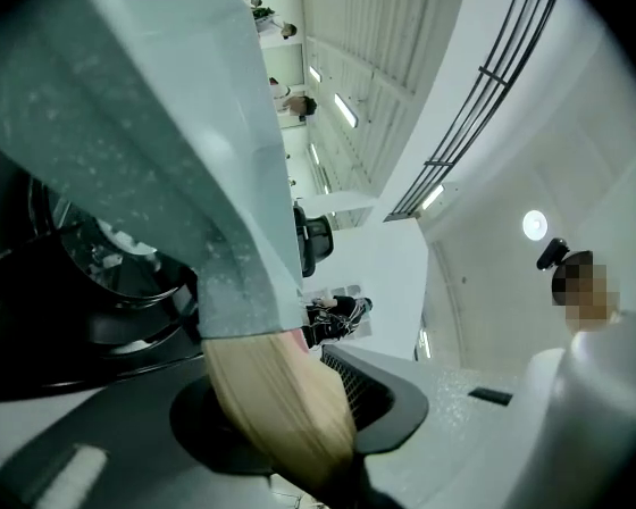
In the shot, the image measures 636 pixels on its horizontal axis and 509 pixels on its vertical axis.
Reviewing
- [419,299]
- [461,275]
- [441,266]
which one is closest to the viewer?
[419,299]

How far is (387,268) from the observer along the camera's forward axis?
3.265 meters

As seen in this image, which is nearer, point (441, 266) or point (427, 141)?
point (427, 141)

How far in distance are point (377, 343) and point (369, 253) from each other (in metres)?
1.684

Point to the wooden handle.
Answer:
[282, 409]

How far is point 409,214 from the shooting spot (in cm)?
394.5

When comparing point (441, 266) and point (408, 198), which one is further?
point (441, 266)

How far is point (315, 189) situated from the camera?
4796 mm

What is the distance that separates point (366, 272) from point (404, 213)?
6.218 ft

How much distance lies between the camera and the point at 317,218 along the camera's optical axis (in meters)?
1.161

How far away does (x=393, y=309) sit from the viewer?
300.8 centimetres

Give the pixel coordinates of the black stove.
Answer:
(76, 306)

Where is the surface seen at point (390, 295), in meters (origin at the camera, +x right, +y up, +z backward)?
(1.366, -0.767, -3.082)

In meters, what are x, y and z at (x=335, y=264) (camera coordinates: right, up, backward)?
(0.329, -0.178, -3.189)

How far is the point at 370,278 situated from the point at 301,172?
3686mm

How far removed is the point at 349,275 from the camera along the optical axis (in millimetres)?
3126

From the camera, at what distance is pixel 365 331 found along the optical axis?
9.217 ft

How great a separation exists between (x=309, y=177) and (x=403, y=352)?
4.952 metres

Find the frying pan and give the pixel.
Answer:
(132, 123)

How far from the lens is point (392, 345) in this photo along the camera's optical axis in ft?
9.209
